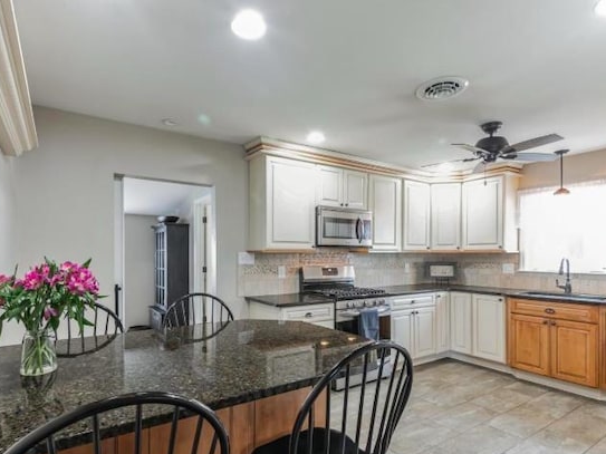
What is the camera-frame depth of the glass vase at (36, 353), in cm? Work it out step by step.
Edge pixels: (39, 331), (39, 376)
Real size across the line of sight ≈ 16.0 cm
Size in the image = 376 - 331 = 45 px
Focal length ≈ 370 px
Distance = focal length × real size / size in the image = 370 × 16.0 / 45 = 131.6 cm
